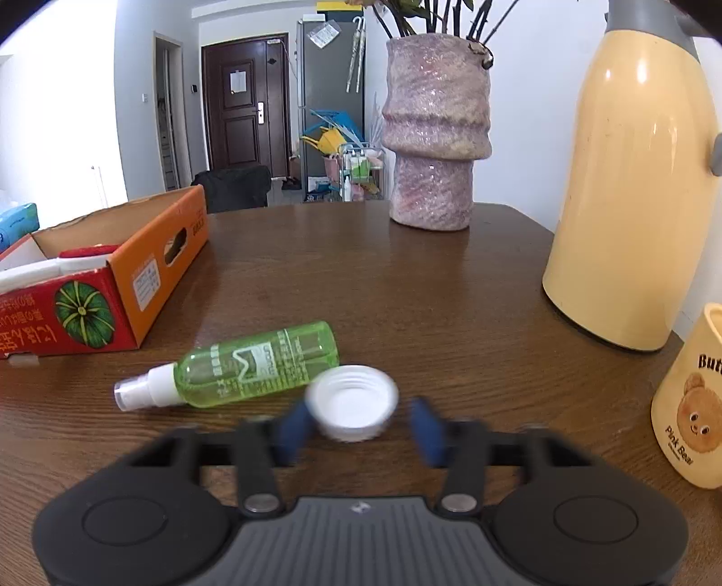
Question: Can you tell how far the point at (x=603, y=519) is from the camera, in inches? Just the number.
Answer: 1.7

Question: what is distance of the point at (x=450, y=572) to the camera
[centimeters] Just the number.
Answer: 3.9

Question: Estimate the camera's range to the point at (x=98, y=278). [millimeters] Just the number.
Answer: 163

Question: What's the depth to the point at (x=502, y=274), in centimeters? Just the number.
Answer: 29.5

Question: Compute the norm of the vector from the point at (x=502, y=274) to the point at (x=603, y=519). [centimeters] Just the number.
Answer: 28.0

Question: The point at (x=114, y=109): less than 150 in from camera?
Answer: yes

